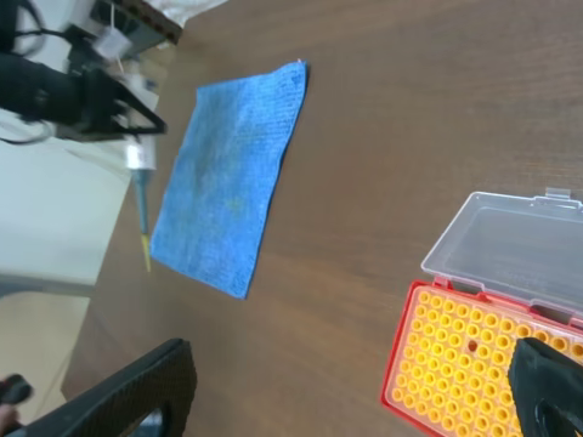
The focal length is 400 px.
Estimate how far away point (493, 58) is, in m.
0.338
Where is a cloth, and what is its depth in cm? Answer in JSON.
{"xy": [205, 238], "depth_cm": 56.4}
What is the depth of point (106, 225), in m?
1.558
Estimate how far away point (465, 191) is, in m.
0.324
